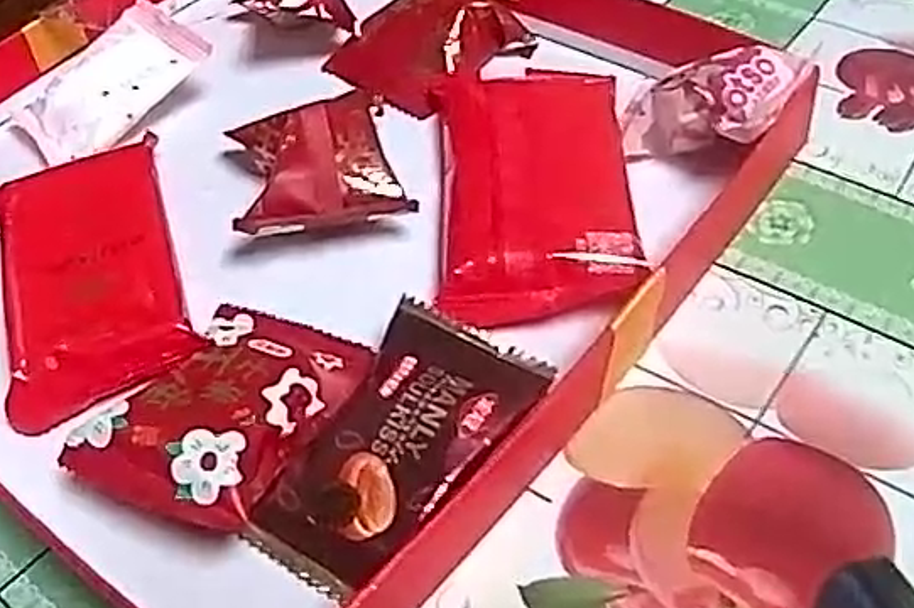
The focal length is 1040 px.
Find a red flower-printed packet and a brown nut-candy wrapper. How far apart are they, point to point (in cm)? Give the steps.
Red flower-printed packet: at (223, 431), depth ≈ 24.3 cm
Brown nut-candy wrapper: at (401, 465), depth ≈ 24.2 cm
Gap in the image plane ≈ 4.3 cm
Depth gap = 24.3 − 24.2 = 0.1 cm
Distance = √(gap in the image plane² + depth gap²) = √(4.3² + 0.1²) = 4.3 cm
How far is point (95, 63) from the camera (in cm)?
36.9
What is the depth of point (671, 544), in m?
0.232
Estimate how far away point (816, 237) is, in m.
0.299
